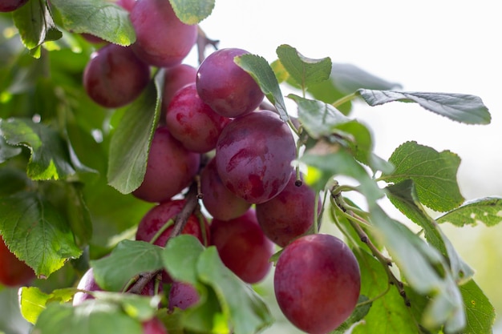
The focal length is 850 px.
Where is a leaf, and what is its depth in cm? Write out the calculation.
Position in the image: (435, 103)
Edge pixels: (358, 90), (489, 113)
Size in pixels = √((489 - 358)² + (113 - 90)²) = 133 px
Physical size ≈ 6.8 cm
Depth = focal length × physical size / size in pixels = 850 × 6.8 / 133 = 43.5 cm
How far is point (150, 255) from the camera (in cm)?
41.6
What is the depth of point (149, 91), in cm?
56.6
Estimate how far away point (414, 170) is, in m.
0.466
